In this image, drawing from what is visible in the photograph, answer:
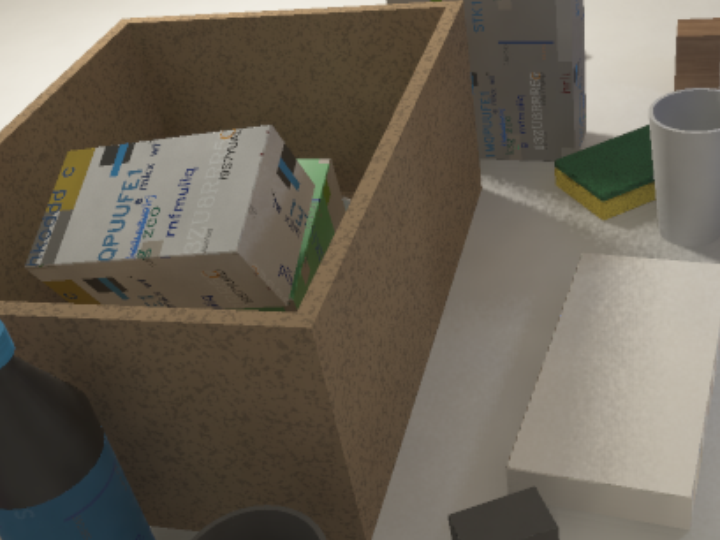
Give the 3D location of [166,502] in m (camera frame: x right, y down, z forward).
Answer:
(-0.117, 0.141, 0.581)

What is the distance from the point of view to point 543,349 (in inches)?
26.59

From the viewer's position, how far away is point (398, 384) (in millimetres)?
613

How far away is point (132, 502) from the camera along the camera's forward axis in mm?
521

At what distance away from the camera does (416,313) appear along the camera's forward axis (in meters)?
0.65

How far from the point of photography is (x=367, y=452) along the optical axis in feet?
1.81

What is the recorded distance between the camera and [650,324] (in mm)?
636

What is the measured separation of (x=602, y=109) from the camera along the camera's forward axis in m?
0.94

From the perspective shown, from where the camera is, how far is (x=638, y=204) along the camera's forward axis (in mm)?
795

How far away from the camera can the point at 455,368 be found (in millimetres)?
674
